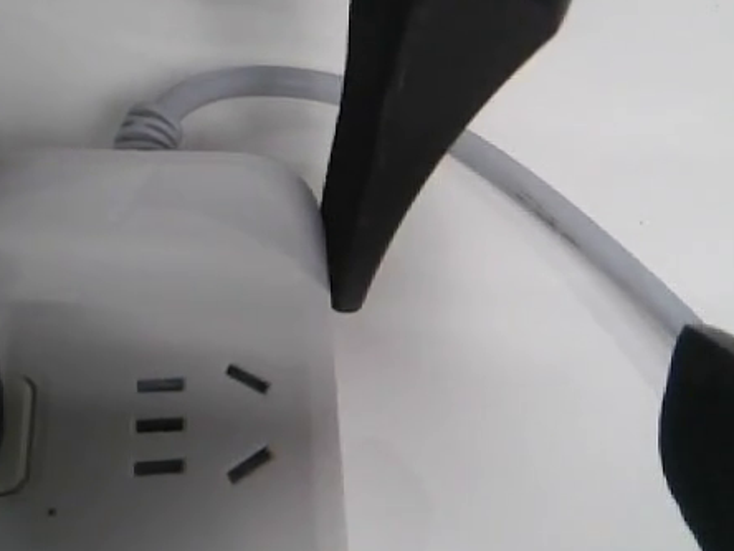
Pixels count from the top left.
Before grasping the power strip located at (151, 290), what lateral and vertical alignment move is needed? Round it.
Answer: Translate 3 cm to the left and 1 cm up.
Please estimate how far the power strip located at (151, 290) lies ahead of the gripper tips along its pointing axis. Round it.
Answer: 3 cm forward.
